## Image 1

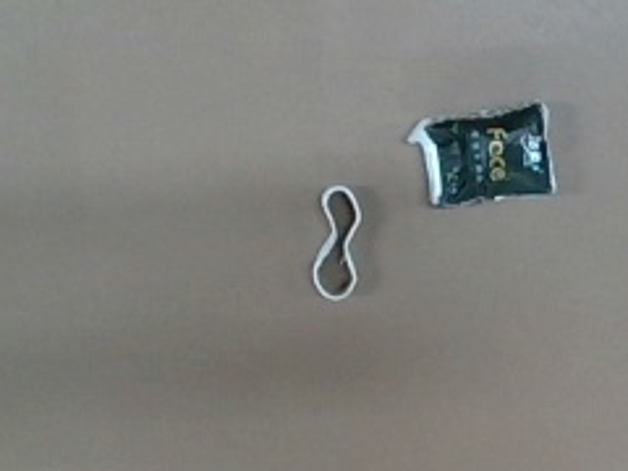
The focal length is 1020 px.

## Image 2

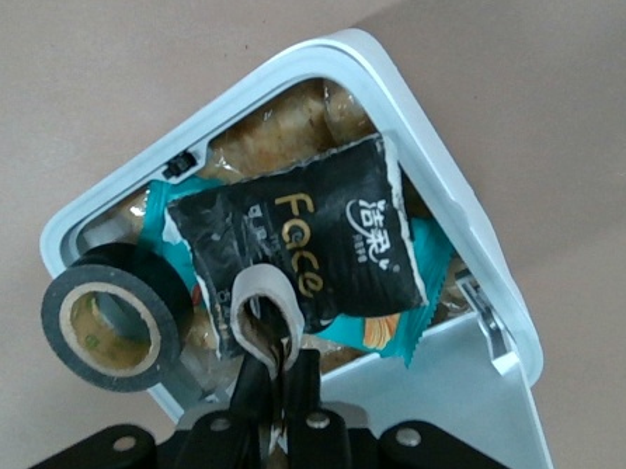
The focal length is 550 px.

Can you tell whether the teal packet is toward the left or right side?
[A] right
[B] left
A

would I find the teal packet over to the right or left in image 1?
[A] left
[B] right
B

